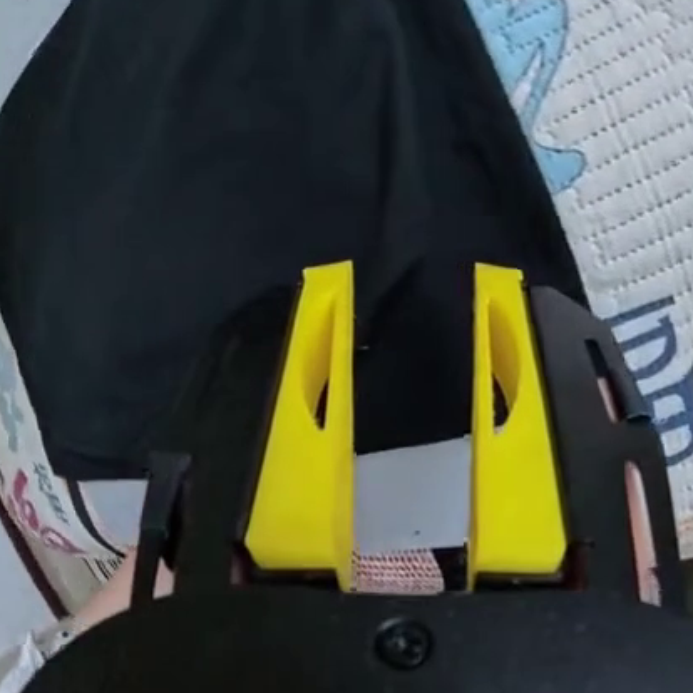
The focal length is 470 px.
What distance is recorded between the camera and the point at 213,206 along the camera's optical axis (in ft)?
1.587

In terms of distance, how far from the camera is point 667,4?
0.231 meters

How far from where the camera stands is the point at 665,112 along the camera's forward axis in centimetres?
25.9

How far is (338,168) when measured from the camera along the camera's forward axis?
1.337ft

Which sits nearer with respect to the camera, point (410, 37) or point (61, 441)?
point (410, 37)

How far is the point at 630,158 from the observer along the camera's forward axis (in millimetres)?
283

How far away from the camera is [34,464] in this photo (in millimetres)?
935

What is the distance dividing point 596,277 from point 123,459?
0.679m

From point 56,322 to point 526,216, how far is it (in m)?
0.712

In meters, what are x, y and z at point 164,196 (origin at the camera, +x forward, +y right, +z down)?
(0.516, -0.216, -0.169)

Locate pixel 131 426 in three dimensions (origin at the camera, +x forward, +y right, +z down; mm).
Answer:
(645, -309, 117)

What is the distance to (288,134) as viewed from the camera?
0.424 m

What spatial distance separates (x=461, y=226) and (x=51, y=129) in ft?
2.186

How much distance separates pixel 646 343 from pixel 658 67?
0.693 ft

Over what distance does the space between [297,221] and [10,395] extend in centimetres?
88.4

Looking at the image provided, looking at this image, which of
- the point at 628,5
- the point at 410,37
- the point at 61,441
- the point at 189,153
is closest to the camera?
the point at 628,5

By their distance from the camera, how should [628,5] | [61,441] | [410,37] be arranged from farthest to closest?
1. [61,441]
2. [410,37]
3. [628,5]

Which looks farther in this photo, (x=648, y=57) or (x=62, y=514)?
(x=62, y=514)

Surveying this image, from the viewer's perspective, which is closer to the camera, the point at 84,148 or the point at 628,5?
the point at 628,5

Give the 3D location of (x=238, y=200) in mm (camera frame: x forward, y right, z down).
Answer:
(465, -114, -147)

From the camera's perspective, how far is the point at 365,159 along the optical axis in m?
0.393

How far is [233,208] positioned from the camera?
470mm

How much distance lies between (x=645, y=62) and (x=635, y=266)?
0.508ft
